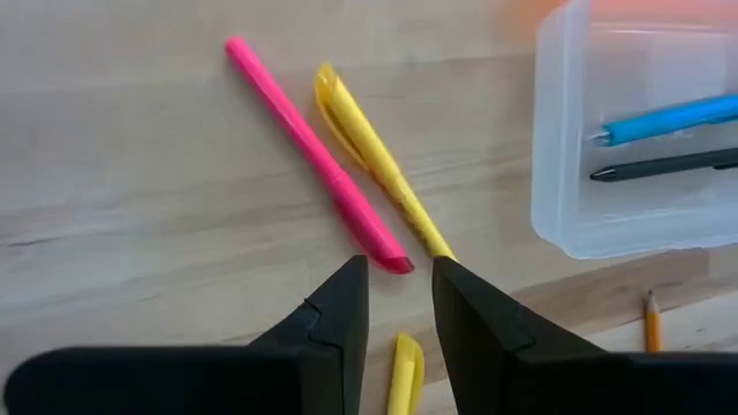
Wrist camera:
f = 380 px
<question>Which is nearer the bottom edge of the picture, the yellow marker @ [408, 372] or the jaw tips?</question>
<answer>the yellow marker @ [408, 372]</answer>
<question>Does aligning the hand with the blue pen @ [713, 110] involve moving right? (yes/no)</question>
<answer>yes</answer>
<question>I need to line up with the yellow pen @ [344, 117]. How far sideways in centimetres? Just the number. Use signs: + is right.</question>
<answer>-2.3</answer>
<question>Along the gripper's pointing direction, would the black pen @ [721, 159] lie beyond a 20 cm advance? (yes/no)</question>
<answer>no</answer>
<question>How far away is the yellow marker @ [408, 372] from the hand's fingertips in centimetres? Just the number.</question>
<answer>12.0</answer>
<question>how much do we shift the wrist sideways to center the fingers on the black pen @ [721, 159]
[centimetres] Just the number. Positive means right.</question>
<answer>+22.3</answer>
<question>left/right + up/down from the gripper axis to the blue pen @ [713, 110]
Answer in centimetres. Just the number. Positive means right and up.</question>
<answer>+20.2, +3.6</answer>
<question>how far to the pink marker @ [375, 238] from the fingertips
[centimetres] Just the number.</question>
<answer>8.2</answer>
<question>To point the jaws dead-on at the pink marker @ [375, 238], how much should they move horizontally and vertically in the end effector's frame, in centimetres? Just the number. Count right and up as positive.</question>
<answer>-0.8, -2.3</answer>
